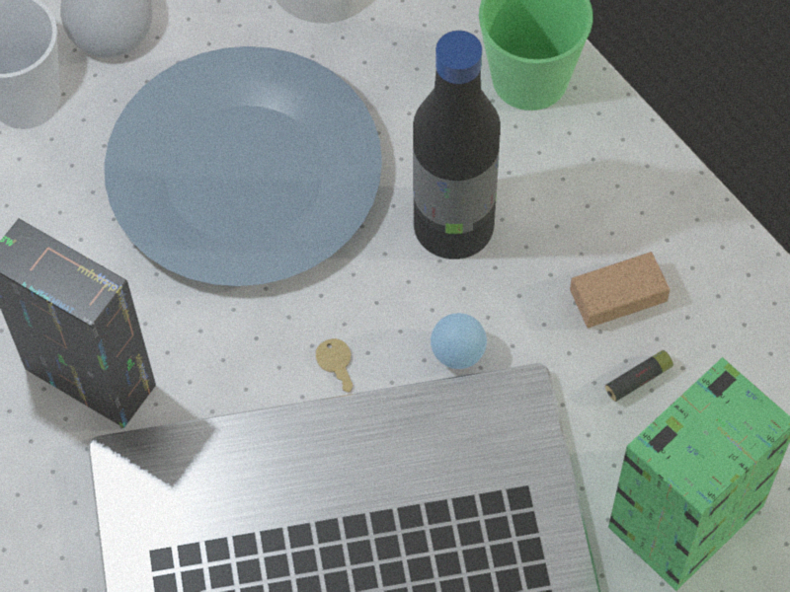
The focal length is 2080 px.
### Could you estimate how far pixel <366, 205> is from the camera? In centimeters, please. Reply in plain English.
I'd estimate 152 cm.

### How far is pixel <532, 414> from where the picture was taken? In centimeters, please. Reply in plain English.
Looks like 145 cm.

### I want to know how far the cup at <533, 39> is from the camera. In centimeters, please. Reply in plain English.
159 cm or so.

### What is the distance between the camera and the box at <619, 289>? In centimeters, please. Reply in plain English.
Close to 149 cm.

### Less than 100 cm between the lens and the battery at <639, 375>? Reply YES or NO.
NO

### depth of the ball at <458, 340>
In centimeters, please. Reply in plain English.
Roughly 145 cm from the viewpoint.

